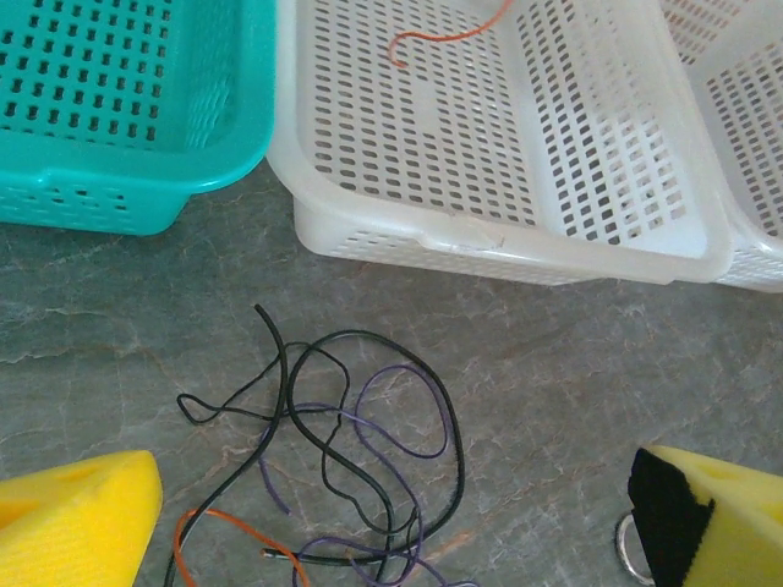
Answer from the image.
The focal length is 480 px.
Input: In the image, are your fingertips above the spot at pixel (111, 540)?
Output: Yes.
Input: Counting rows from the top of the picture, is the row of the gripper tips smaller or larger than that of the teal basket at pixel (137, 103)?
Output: The row number is larger for the gripper tips.
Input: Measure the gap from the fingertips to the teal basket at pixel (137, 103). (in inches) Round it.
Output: Measured from the fingertips, the teal basket at pixel (137, 103) is 10 inches away.
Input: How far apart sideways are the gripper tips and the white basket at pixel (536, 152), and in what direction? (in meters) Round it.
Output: The off-center distance of the white basket at pixel (536, 152) from the gripper centerline is 0.11 meters to the right.
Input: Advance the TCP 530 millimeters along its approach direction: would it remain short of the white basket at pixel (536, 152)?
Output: No.
